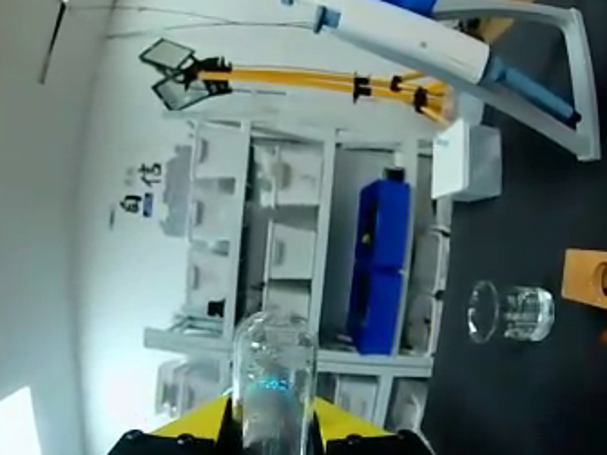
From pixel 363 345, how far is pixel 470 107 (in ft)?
4.76

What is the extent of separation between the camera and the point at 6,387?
156.7cm

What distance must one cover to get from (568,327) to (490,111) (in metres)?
0.35

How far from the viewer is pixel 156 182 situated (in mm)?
2351

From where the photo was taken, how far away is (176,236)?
2344mm

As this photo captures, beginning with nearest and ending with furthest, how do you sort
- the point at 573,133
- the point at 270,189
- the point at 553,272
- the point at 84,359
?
1. the point at 573,133
2. the point at 553,272
3. the point at 270,189
4. the point at 84,359

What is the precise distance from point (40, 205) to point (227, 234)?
1229mm

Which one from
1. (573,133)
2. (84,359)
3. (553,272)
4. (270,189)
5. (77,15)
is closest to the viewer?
(573,133)

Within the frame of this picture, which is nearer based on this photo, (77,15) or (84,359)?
(77,15)

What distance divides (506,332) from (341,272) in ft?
6.63

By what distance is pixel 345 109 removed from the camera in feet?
7.71

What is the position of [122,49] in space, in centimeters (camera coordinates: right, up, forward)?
(-128.4, 133.6, 236.3)

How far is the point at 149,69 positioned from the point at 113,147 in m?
0.60

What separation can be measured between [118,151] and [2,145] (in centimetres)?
88.6

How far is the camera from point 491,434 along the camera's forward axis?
40.4cm

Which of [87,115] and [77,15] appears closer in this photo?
[77,15]

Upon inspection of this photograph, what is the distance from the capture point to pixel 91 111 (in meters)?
2.35

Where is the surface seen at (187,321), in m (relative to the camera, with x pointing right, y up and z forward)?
(-0.712, -0.575, 2.228)

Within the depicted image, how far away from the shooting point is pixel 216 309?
203.2 cm

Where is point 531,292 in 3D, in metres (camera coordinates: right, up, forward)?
(0.244, -0.063, 0.350)

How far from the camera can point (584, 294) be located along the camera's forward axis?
7.98 inches

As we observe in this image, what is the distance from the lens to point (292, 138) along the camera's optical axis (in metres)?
2.22
